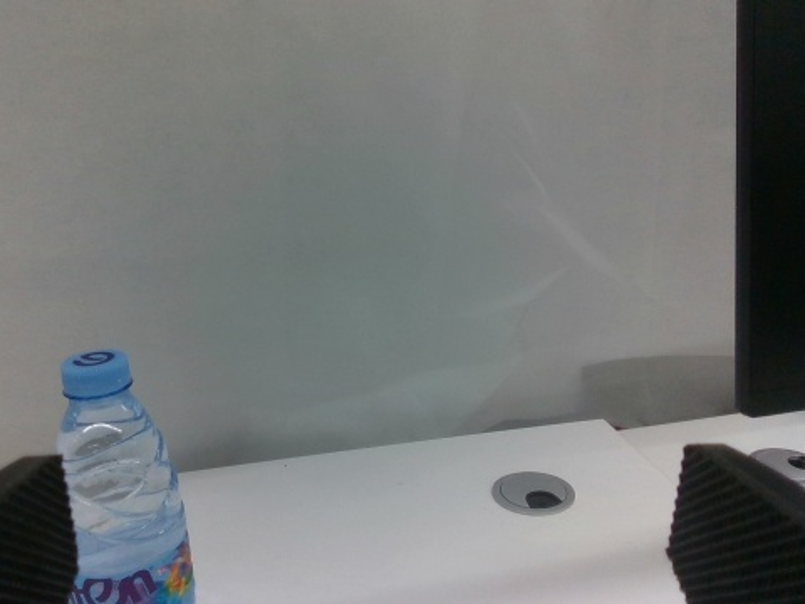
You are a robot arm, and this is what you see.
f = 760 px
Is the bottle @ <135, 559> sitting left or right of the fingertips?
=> left
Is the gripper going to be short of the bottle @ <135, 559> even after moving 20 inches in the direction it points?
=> no
